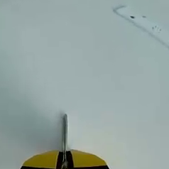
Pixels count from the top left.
the held cotter pin at x=65, y=134 depth from viewpoint (centimeters) = 13.2
point x=65, y=73 z-depth (centimeters) = 17.4
measured depth of point x=52, y=163 (centimeters) = 8.4
point x=163, y=20 farther than point x=120, y=63 by (centimeters) = 10.6
closer one (point x=58, y=121, point x=98, y=22) = point x=58, y=121
point x=54, y=15 depth (centimeters) = 24.6
true distance the held cotter pin at x=65, y=134 to point x=65, y=73 (centimeters) = 7.2
